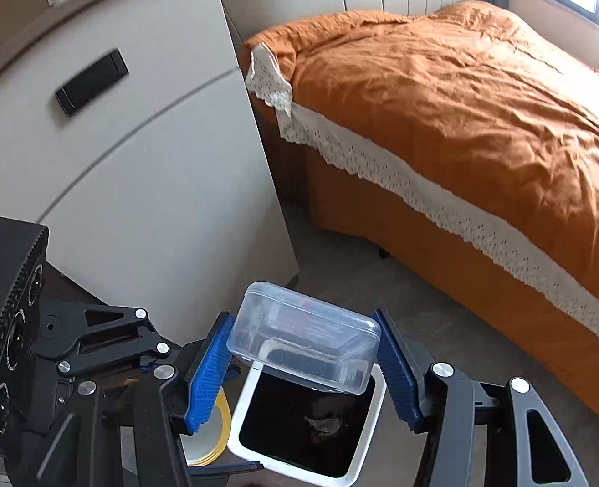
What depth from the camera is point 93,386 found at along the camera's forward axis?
0.060 metres

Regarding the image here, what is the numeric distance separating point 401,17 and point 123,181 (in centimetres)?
91.0

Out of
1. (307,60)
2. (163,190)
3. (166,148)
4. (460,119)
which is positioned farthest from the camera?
(307,60)

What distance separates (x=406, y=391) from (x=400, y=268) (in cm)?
76.5

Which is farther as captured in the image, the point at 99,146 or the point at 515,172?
the point at 515,172

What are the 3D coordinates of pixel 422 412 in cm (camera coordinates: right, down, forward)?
(3.3, 4.6, 6.1)

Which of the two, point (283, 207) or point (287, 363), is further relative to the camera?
point (283, 207)

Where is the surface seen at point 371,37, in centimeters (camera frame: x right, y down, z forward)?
(18.5, -53.5, 56.2)

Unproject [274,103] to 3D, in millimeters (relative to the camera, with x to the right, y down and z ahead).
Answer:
(-48, -269, 488)

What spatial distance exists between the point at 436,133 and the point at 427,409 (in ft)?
1.313

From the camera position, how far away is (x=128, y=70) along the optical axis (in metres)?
0.197

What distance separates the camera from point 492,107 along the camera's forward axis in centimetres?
35.4

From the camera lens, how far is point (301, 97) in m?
0.484

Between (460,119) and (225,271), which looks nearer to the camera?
(460,119)

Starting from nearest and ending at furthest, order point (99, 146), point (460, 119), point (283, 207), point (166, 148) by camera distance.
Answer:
1. point (99, 146)
2. point (166, 148)
3. point (460, 119)
4. point (283, 207)

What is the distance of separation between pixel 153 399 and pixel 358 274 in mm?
769

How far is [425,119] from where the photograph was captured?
36.5cm

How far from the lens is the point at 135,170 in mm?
272

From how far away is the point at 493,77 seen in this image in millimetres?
422

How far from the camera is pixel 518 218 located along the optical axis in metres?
0.315

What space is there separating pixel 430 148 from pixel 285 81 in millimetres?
300

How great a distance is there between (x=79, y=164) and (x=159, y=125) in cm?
10.1

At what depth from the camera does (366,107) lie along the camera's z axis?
0.415 m
